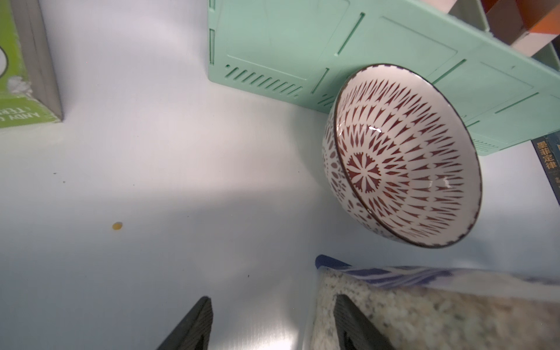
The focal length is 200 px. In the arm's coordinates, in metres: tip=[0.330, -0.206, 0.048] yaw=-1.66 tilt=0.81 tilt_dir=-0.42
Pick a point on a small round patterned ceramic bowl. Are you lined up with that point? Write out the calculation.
Small round patterned ceramic bowl: at (401, 159)
Going straight down, the gripper lands at: (256, 286)
Offset right in the picture ≈ 0.117 m
Offset up in the picture ≈ 0.088 m
Picture right, in the arm's axes = (cos(yaw), sin(yaw)) = (cos(-1.66), sin(-1.66)) = (-0.089, -0.996)
Picture up, in the arm's axes = (-sin(yaw), cos(yaw)) = (0.996, -0.089)
Move = offset right × picture right + offset up × picture up = 0.117 × (-0.089, -0.996) + 0.088 × (0.996, -0.089) = (0.077, -0.124) m
Goal = tip + move = (0.330, -0.206) + (0.077, -0.124) = (0.407, -0.330) m
Distance to move = √(0.077² + (-0.124)²) = 0.146 m
Lined up (within 0.02 m)? 0.146 ≥ 0.02, so no
